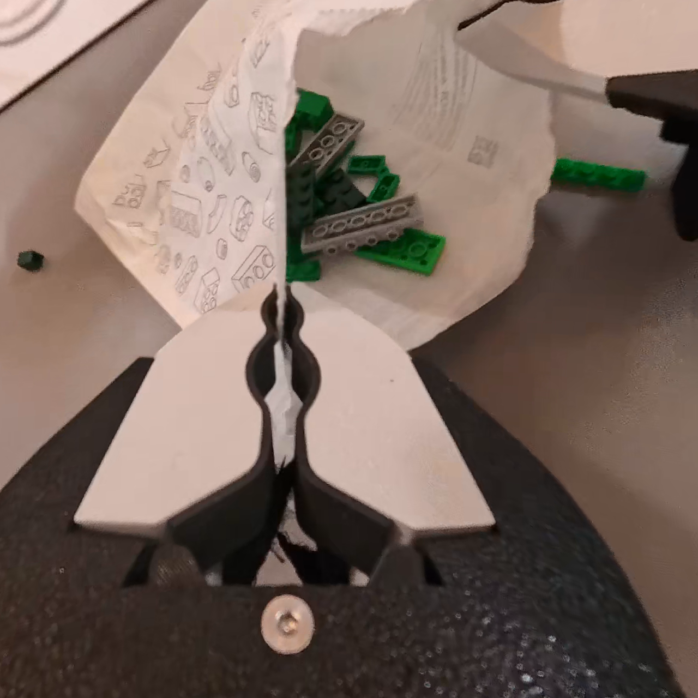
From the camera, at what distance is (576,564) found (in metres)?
0.067

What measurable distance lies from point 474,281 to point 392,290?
32 mm

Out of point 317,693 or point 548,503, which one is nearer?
point 317,693

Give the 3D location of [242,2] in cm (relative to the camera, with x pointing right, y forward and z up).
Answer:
(-6.3, 23.7, 20.5)

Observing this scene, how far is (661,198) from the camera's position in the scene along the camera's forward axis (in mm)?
187

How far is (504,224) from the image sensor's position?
17.4 cm

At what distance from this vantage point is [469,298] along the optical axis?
179 mm

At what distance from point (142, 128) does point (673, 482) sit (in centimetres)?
24.7

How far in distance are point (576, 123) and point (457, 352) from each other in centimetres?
11.3

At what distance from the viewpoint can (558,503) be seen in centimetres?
7.4

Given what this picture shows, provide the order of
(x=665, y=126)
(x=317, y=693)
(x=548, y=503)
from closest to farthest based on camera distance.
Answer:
1. (x=317, y=693)
2. (x=548, y=503)
3. (x=665, y=126)

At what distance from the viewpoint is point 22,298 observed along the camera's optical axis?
0.717 ft

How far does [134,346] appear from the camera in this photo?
0.203 meters

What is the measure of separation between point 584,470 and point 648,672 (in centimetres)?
12.2

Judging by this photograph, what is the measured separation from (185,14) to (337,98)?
0.138 metres

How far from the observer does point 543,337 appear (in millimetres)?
182

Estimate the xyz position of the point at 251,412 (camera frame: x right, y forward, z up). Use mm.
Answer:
(-19, 81, -11)

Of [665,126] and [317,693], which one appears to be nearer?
[317,693]

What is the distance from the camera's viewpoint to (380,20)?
119 mm

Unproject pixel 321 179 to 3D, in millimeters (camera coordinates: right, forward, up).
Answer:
(-13, 185, 75)

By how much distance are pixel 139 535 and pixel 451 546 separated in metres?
0.044

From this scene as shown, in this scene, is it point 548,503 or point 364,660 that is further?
point 548,503

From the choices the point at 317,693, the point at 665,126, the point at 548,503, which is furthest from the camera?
the point at 665,126
